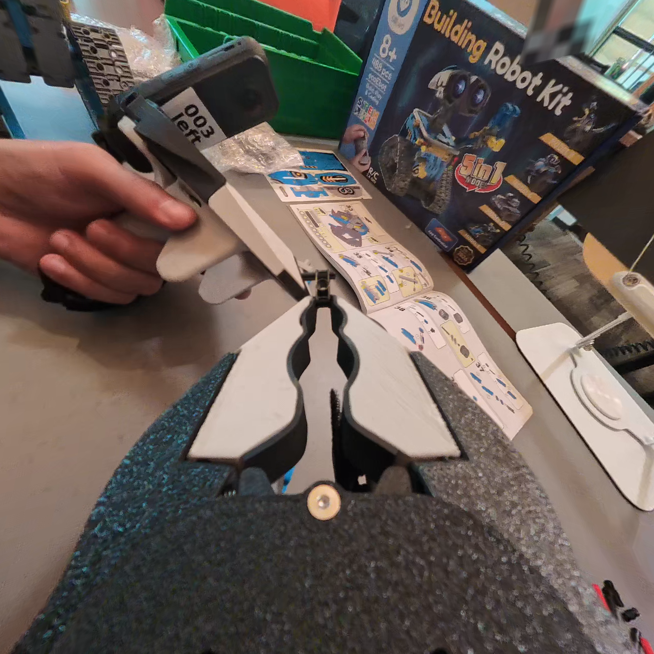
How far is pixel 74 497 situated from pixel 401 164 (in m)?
0.509

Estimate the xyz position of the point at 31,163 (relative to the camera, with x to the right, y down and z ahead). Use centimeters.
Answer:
(-15.2, -8.4, 14.1)

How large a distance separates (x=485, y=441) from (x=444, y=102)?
0.434m

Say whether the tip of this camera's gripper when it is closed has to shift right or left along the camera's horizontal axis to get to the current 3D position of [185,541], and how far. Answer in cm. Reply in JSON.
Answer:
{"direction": "left", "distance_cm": 2.3}

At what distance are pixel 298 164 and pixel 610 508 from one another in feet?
1.704

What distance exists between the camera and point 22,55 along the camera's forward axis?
23.5 cm

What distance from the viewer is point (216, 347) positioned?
0.226 m

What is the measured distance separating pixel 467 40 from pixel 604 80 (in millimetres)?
143

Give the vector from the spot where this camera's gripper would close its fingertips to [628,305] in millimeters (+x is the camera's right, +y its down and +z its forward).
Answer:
(297, -6, 118)

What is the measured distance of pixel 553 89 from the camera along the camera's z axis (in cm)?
27.5

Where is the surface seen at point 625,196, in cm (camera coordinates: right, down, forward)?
(30.5, -13.3, 28.0)

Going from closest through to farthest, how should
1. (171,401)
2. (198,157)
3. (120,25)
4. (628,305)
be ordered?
(198,157) < (171,401) < (628,305) < (120,25)

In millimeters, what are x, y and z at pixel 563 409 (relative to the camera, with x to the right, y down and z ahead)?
(287, 100, 333)

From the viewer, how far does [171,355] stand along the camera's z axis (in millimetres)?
210

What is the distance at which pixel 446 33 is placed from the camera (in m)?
0.315

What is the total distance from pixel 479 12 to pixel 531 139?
140mm

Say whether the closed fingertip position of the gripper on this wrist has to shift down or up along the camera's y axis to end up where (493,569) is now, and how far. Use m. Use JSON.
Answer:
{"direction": "down", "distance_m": 0.053}

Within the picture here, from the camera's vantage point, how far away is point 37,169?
14.2cm

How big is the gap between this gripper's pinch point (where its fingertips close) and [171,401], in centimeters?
13.4

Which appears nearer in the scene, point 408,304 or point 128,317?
point 128,317

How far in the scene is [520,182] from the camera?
0.329 m

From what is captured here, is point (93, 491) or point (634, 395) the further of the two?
point (634, 395)

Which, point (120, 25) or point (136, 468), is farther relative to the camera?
point (120, 25)

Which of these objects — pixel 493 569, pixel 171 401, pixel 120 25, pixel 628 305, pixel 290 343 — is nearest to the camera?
pixel 493 569

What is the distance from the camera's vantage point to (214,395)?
0.079 m

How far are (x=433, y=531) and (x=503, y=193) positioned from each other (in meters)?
0.414

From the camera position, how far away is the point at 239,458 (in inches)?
2.47
